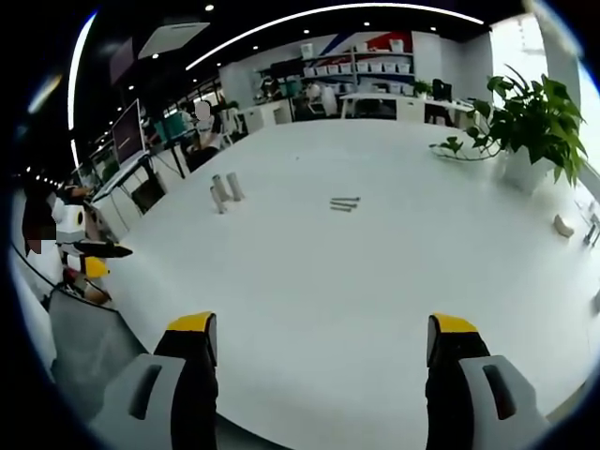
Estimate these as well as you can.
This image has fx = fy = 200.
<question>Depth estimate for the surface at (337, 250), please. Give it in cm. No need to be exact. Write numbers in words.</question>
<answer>twenty-eight centimetres</answer>
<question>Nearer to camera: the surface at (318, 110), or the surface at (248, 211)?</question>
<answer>the surface at (248, 211)</answer>
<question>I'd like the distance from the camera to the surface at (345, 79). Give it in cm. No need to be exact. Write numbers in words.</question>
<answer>three hundred ninety-four centimetres</answer>
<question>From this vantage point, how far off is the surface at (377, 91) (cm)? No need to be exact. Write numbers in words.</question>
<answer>three hundred eighty-five centimetres</answer>
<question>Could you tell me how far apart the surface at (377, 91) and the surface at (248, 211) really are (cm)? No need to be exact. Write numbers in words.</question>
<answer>five hundred thirteen centimetres</answer>
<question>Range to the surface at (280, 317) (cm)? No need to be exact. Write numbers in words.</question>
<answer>twenty-one centimetres</answer>
